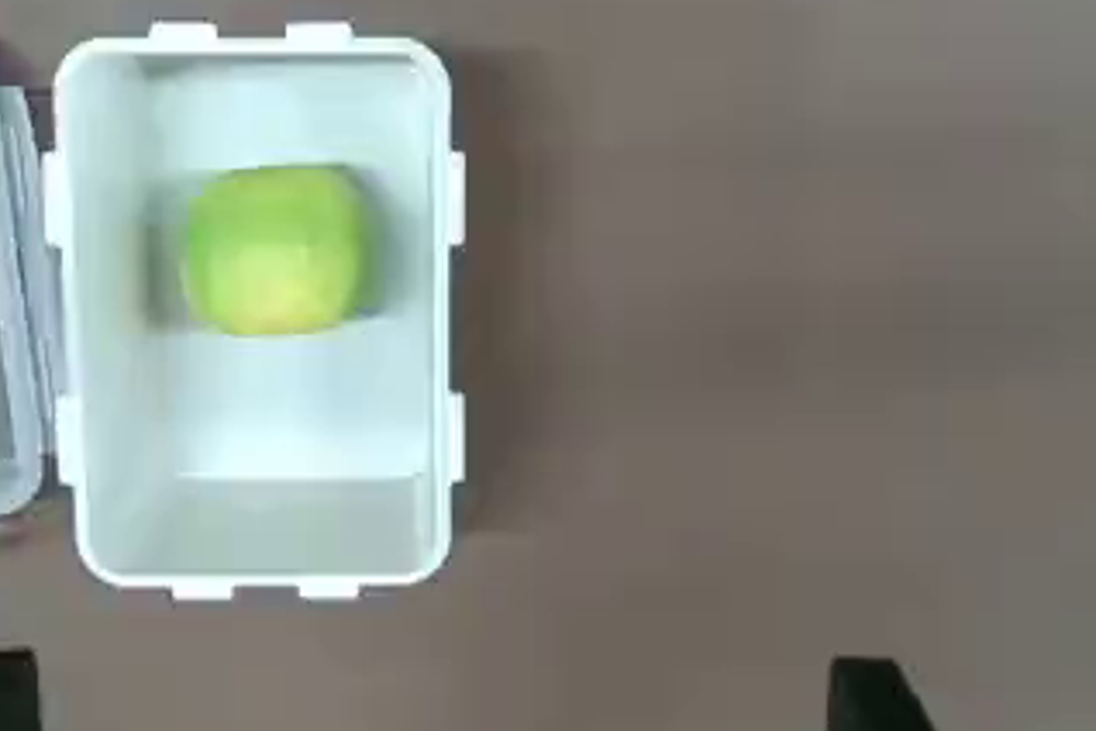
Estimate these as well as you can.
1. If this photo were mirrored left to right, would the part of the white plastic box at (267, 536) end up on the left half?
no
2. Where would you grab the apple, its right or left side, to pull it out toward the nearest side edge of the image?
left
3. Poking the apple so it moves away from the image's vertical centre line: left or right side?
right
